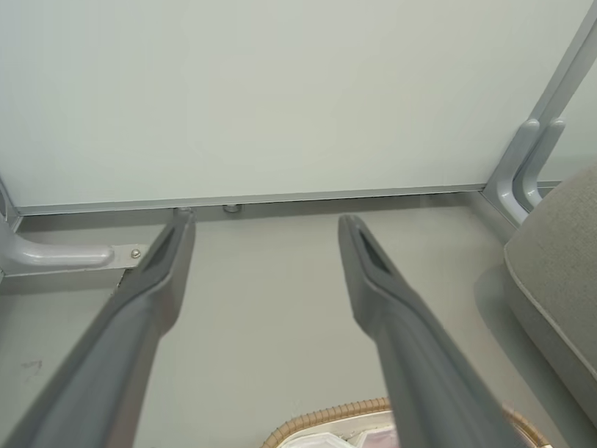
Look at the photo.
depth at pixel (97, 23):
40 centimetres
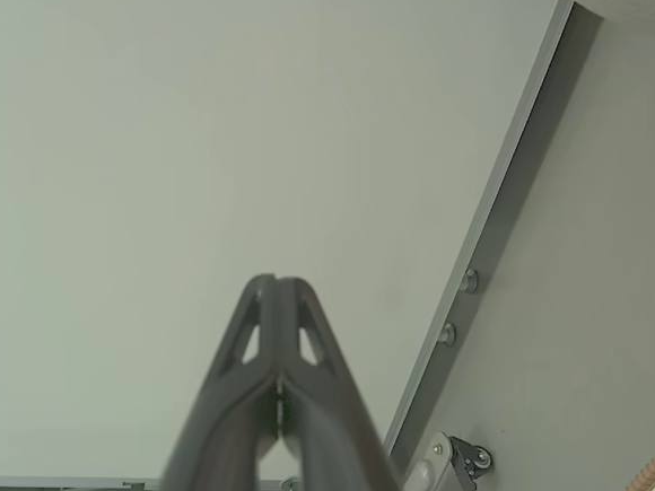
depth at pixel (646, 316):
59 centimetres
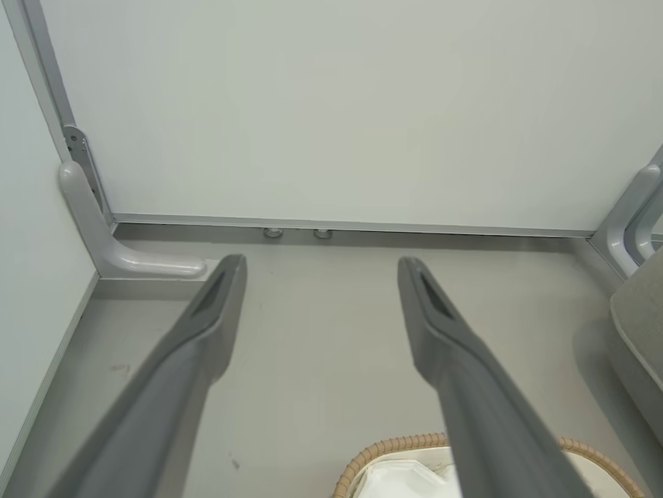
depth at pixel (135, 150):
54 centimetres
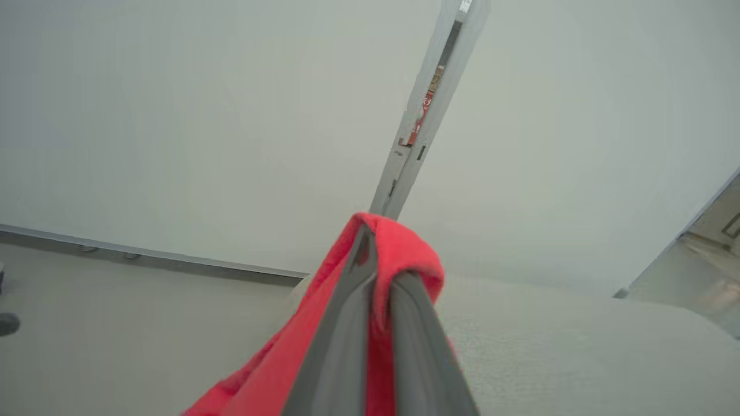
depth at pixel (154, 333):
57 centimetres
